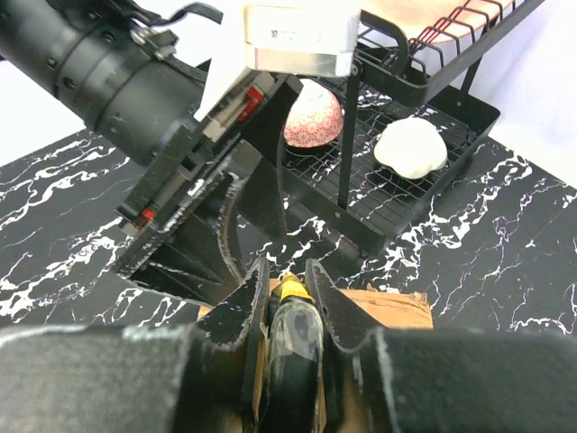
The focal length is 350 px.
- pixel of the red patterned bowl: (313, 117)
- distance camera to point (114, 256): 0.45 metres
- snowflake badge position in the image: Not found
